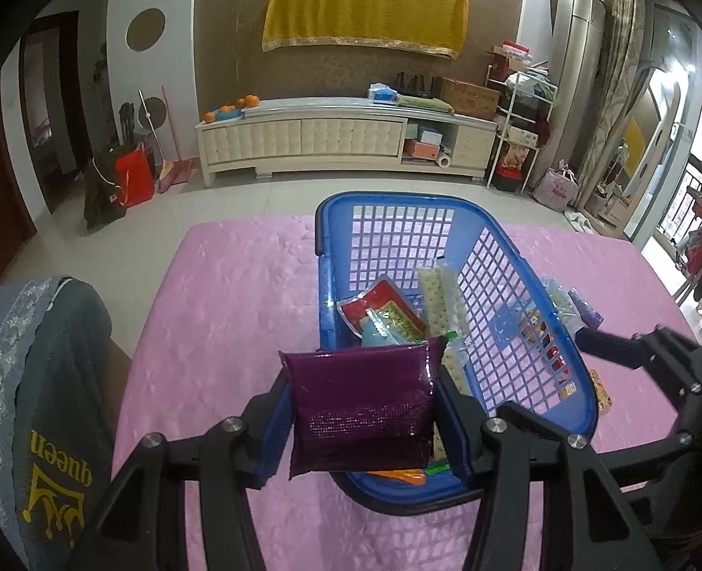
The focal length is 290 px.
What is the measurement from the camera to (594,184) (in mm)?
1404

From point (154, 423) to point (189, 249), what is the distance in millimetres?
269

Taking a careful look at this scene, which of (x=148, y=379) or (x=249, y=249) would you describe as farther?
(x=249, y=249)

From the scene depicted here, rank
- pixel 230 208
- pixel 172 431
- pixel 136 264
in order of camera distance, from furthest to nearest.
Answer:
1. pixel 230 208
2. pixel 136 264
3. pixel 172 431

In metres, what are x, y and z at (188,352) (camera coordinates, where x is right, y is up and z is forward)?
(-0.180, -0.072, 0.273)

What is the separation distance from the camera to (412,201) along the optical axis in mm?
273

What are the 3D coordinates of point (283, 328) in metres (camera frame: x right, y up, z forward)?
(-0.074, -0.047, 0.306)

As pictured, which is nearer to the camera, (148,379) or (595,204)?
(148,379)

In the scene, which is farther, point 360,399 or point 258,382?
point 258,382

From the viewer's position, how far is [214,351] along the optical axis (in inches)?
10.93

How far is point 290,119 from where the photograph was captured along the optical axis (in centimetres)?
124.3

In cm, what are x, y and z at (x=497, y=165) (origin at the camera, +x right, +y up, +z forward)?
(90.4, 75.7, 150.4)

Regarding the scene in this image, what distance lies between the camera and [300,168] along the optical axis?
1.455m

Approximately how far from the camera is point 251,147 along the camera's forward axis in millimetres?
1318

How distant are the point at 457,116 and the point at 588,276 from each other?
1291mm

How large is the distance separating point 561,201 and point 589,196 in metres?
0.345

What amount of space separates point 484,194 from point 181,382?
1.728 metres

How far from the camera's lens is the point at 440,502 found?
9.4 centimetres

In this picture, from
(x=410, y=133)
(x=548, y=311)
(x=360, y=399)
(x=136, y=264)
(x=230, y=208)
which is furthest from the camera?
(x=410, y=133)

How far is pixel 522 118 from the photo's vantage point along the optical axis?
1.236 m

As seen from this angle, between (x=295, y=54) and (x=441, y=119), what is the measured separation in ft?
3.038

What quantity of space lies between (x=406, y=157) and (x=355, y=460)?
1.659 metres

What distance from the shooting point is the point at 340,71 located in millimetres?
1352
